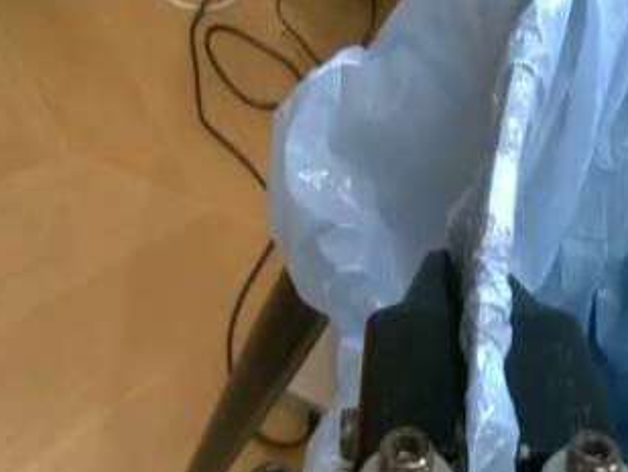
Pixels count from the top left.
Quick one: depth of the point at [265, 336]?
52.0 centimetres
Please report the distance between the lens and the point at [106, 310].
92.4 centimetres
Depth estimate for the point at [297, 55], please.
121.8 centimetres
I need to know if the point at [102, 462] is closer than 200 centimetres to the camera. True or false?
true
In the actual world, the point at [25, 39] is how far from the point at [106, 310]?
34.8 centimetres
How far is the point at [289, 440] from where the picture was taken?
92.4 centimetres
